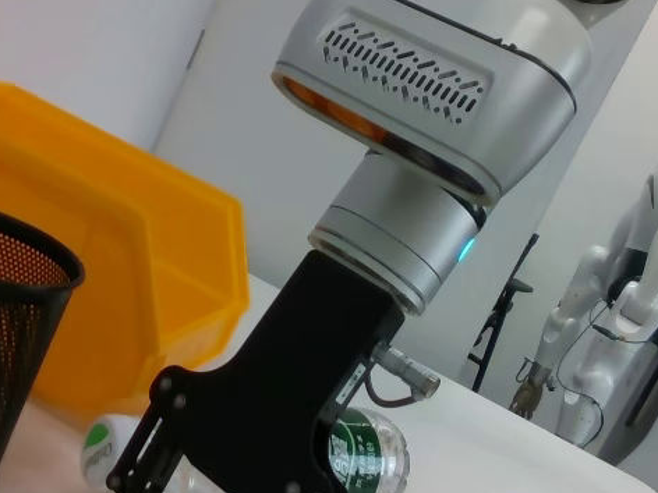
far object the spot at (188, 96) vs the spot at (314, 415) = the spot at (188, 96)
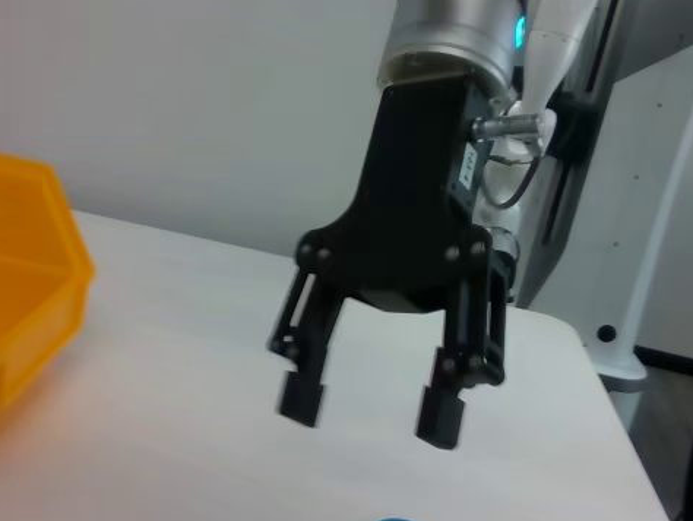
far object the spot at (372, 78) vs the spot at (594, 272) = the spot at (594, 272)
